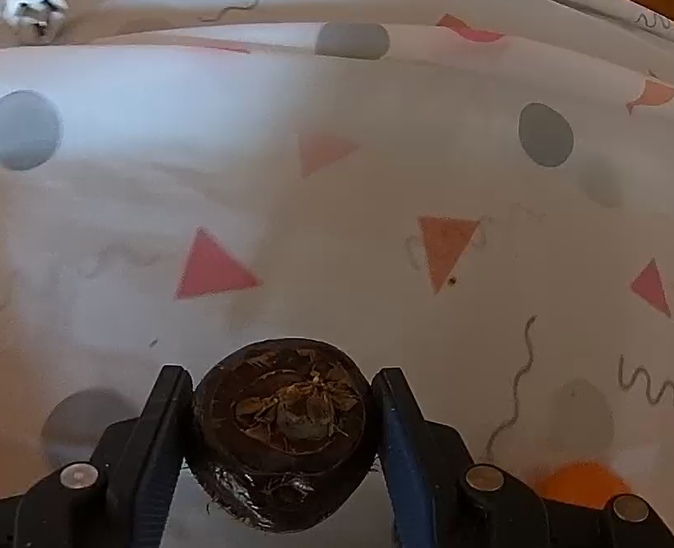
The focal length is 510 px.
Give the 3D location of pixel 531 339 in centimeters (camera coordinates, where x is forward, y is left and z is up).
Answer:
(16.9, -6.9, -2.3)

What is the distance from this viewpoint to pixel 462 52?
0.643 feet

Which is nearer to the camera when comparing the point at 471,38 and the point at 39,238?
the point at 39,238

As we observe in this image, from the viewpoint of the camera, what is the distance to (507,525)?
0.068 m

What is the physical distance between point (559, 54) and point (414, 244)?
0.121 meters

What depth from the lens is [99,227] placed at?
0.500ft

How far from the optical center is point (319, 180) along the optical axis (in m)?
0.180

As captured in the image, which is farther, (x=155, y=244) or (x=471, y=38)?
(x=471, y=38)

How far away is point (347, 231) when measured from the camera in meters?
0.173

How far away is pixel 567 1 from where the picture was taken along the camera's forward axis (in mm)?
271

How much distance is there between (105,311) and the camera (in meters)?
0.140

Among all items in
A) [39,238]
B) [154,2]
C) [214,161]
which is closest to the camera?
[39,238]

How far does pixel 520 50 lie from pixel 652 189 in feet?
0.328

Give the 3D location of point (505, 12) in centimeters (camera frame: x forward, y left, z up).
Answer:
(24.5, -9.8, 14.3)

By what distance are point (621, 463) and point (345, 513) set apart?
0.103 metres

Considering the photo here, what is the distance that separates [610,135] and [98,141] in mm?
232

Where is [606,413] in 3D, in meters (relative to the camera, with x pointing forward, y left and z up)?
(0.161, -0.099, -0.051)

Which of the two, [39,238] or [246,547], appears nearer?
[246,547]

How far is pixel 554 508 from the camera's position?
78 millimetres

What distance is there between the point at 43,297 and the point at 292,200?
0.295 ft

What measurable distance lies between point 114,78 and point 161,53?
0.065 feet

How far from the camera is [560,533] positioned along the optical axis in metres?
0.073

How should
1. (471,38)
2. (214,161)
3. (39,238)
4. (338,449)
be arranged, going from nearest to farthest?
1. (338,449)
2. (39,238)
3. (214,161)
4. (471,38)
